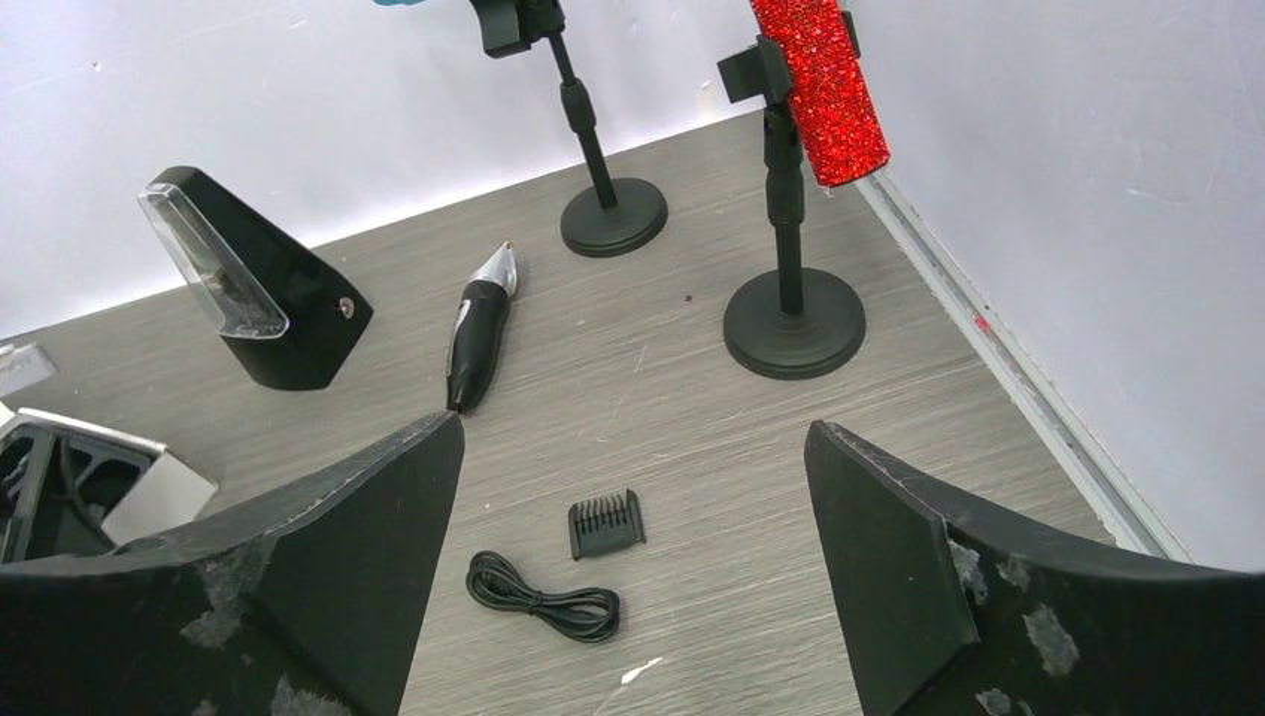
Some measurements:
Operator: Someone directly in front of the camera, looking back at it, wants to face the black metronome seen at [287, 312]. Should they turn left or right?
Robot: Right.
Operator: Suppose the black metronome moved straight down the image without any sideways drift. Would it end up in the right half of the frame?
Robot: No.
